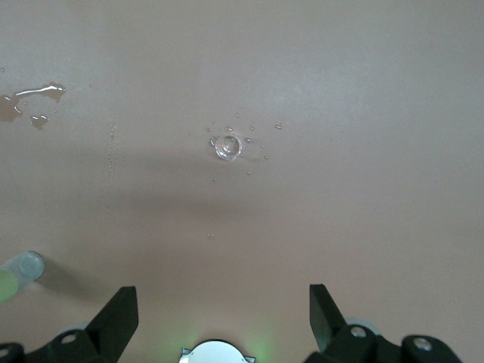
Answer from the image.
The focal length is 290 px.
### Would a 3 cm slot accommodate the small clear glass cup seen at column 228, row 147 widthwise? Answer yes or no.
no

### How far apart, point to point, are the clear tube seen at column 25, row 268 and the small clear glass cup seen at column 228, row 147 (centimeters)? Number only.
54

